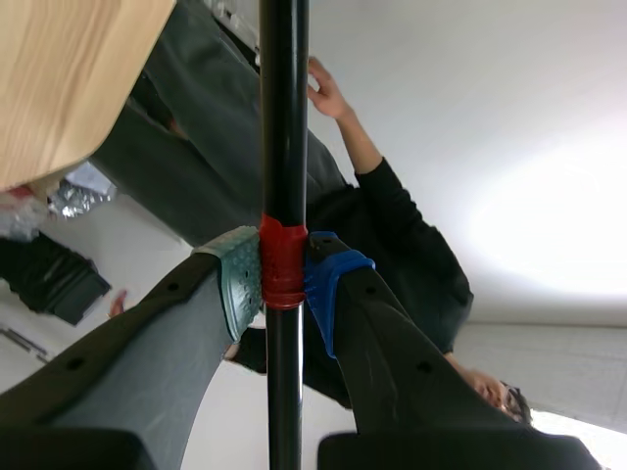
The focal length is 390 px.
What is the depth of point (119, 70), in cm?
35.2
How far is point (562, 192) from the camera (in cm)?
154.2
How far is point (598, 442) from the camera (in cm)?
166.2
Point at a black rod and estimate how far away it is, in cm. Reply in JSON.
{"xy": [282, 117], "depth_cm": 10.5}
